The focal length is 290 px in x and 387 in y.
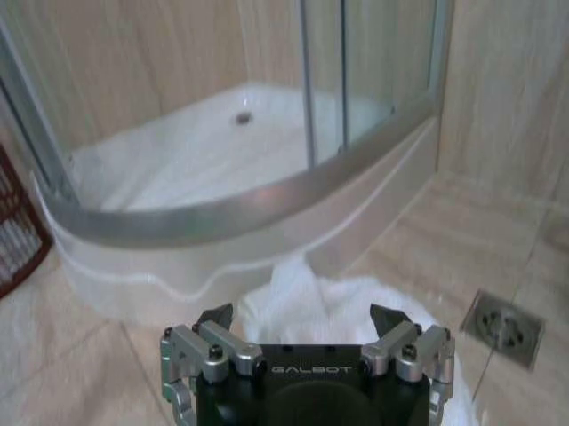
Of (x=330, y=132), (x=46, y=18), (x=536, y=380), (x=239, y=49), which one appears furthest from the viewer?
(x=239, y=49)

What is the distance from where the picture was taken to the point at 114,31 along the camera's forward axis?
937 millimetres

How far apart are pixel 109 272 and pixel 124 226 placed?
0.09 m

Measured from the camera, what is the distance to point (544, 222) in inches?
24.77

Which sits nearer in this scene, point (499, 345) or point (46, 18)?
point (499, 345)

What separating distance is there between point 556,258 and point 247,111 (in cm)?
94.9

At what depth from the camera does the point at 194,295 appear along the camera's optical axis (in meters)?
0.54

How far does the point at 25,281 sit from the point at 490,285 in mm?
1130

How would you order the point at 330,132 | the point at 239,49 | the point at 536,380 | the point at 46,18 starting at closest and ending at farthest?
1. the point at 536,380
2. the point at 330,132
3. the point at 46,18
4. the point at 239,49

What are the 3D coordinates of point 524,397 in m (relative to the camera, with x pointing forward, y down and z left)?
(0.406, 0.189, -0.336)

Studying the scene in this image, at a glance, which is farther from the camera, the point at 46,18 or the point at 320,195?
the point at 46,18

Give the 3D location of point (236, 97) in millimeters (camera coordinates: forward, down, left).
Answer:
(1160, -374, 207)

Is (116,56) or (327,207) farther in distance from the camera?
(116,56)

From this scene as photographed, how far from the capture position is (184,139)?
1.00m

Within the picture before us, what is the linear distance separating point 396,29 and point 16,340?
99.6 cm

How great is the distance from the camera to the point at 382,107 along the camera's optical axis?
644mm

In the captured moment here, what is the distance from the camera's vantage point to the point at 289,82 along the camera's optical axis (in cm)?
102.5

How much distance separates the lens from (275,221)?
532 millimetres

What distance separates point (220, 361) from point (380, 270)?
1.774ft

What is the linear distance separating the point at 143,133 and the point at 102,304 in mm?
575

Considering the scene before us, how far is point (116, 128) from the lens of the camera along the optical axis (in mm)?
1007

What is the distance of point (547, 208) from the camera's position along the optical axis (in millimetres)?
638

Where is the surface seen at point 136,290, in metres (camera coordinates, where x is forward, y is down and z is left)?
(0.556, 0.103, 0.295)
